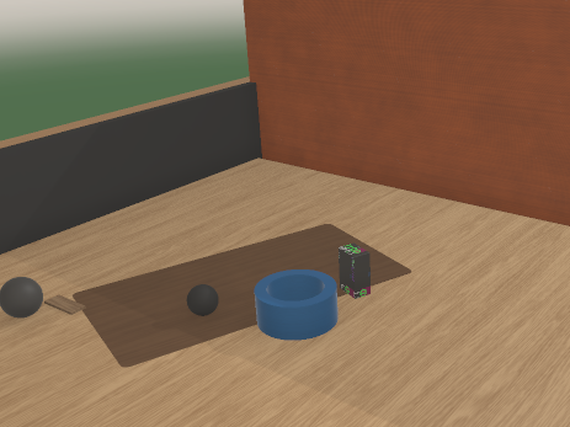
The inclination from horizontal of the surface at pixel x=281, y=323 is 90°.
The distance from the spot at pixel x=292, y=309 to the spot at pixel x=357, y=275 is 5.4 inches.
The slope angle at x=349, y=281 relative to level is 90°.
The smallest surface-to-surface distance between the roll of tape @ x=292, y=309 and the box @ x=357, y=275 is 1.5 inches.
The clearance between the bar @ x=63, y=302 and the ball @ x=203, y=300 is 6.0 inches.
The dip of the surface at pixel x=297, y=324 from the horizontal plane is 90°.
